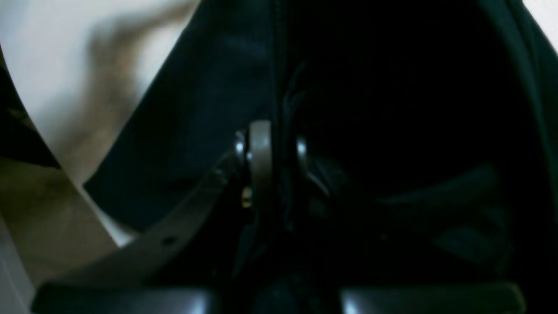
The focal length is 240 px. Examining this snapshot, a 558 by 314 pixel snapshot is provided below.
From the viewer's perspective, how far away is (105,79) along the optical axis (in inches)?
8.14

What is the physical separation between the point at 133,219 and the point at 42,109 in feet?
0.485

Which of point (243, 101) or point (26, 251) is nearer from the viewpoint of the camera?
point (243, 101)

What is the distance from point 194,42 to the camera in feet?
0.608

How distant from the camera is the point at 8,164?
1.163 m

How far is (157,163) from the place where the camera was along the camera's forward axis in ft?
0.582

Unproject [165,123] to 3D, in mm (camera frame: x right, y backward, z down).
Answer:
(-88, -183, -26)

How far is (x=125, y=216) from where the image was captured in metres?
0.173

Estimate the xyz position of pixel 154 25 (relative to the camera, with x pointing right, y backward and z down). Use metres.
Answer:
(-0.109, -0.206, -0.114)

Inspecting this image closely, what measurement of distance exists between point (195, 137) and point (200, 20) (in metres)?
0.095

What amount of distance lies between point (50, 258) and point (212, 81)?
4.621 ft

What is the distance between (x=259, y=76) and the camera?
0.178 metres

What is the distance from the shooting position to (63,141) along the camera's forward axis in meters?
0.205

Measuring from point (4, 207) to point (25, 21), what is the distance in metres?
1.464

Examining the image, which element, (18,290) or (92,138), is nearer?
(92,138)

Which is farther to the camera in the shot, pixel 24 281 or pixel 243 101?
pixel 24 281

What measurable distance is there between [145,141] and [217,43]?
9.3 centimetres

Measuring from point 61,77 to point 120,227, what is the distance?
154mm

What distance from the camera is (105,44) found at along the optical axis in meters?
0.212

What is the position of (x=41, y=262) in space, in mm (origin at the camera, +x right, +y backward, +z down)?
(-1077, -1061, 477)

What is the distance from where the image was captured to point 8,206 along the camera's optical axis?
1.132 metres
